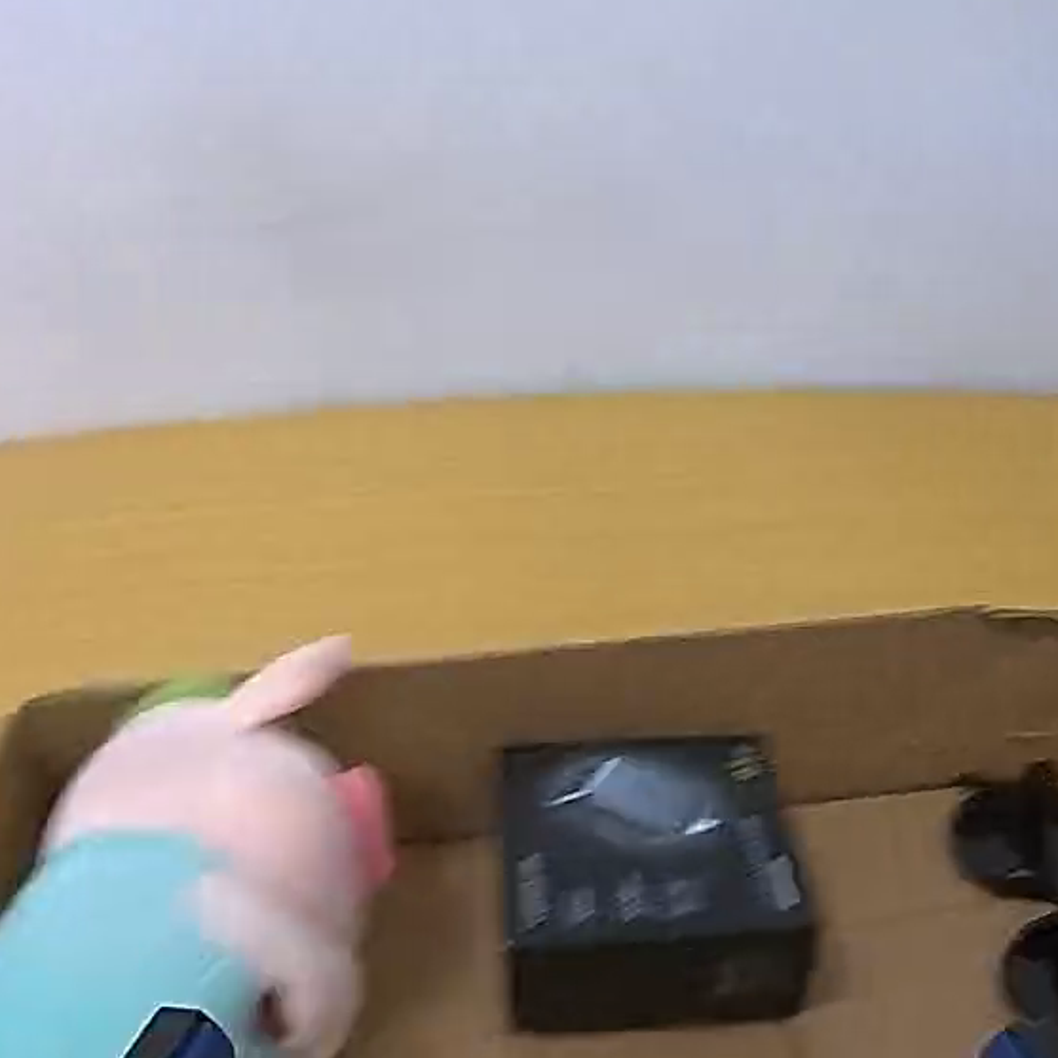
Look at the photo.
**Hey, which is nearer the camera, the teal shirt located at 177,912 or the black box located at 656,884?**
teal shirt

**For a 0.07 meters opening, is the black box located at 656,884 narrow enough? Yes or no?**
No.

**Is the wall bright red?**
No, it's pale grayish-lavender.

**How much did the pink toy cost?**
The photo can't show what the toy cost.

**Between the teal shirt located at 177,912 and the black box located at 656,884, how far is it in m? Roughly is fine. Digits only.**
0.15

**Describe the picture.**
A blurry view of an open cardboard box on a wood-toned surface, holding a pink toy with a teal body, a dark printed box and some dark rounded items at the right.

